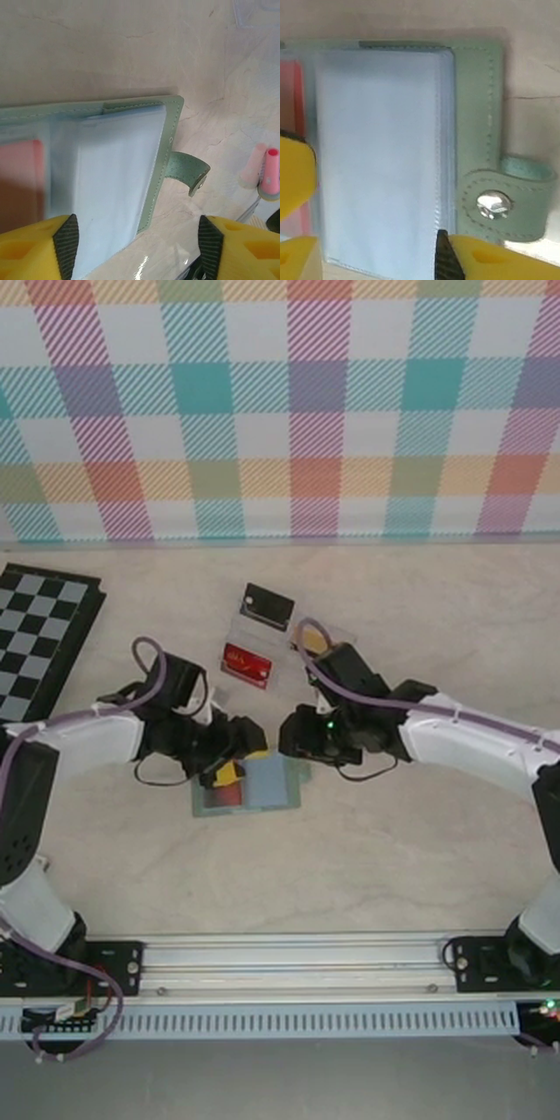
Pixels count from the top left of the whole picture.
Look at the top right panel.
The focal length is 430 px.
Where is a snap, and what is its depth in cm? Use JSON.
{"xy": [495, 205], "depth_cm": 15.2}
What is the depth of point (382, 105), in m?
0.170
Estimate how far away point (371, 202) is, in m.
0.179
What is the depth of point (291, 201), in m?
0.138
